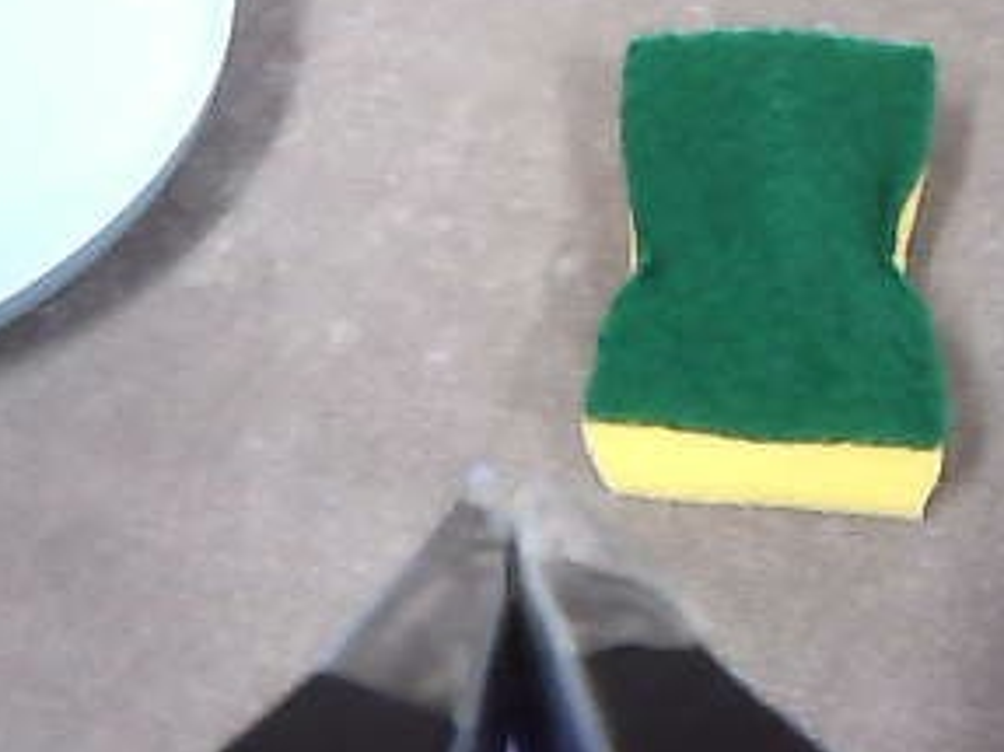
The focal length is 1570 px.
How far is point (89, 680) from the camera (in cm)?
30.7
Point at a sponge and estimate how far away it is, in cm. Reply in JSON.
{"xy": [771, 372], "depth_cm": 29.6}
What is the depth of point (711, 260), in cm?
31.5
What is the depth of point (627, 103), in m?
0.342
